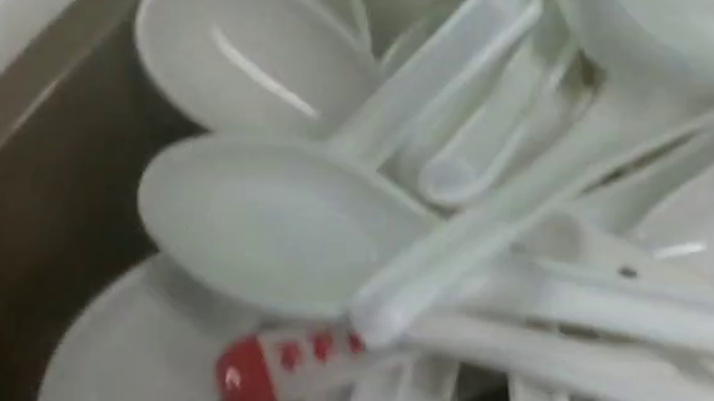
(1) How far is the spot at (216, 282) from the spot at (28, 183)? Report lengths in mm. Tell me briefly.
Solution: My estimate is 55 mm.
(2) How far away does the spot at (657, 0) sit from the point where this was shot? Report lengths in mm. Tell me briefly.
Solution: 264 mm, roughly.
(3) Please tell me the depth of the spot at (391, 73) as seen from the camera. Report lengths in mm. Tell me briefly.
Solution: 258 mm, roughly.
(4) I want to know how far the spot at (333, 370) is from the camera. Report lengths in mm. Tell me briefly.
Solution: 265 mm, roughly.
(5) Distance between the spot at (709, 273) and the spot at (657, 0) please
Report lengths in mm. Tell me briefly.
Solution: Looks like 66 mm.
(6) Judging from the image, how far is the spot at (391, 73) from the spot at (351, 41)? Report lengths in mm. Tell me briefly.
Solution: Looks like 12 mm.
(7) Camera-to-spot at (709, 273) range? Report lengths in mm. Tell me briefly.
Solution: Around 255 mm.
